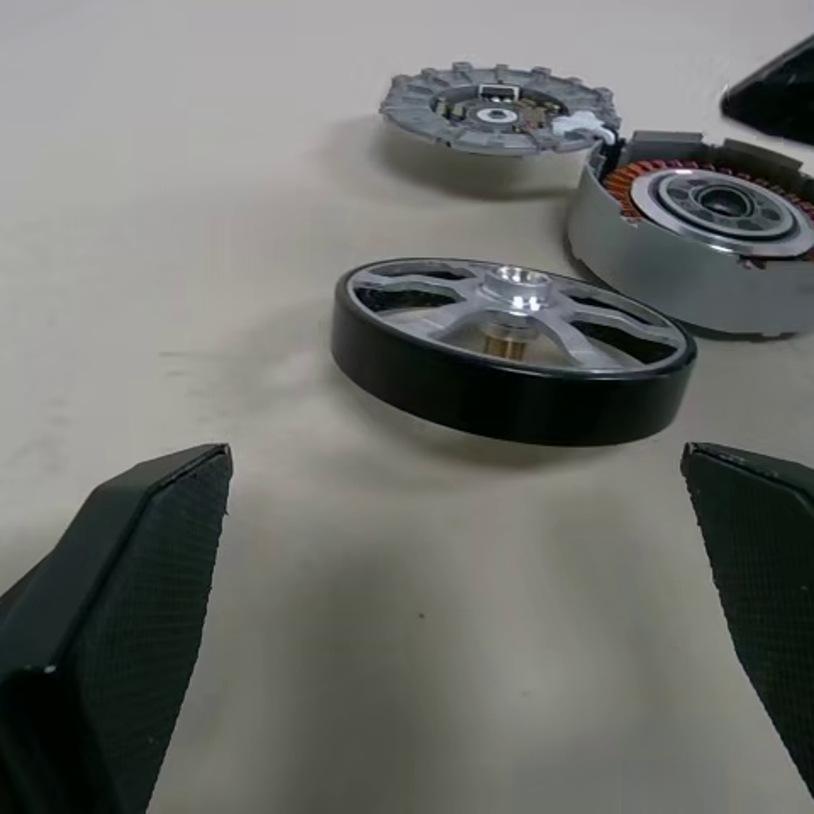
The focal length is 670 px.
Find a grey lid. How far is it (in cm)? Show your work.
Location: (492, 111)
Endpoints: (382, 104), (616, 115)
Size in the image = sqrt((616 - 382)^2 + (115 - 104)^2) = 234 px
Physical size ≈ 8.6 cm
Distance = focal length * physical size / size in the image = 670 * 8.6 / 234 = 24.6 cm
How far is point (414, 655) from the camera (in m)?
0.119
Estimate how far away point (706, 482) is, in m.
0.097
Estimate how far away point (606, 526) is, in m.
0.142
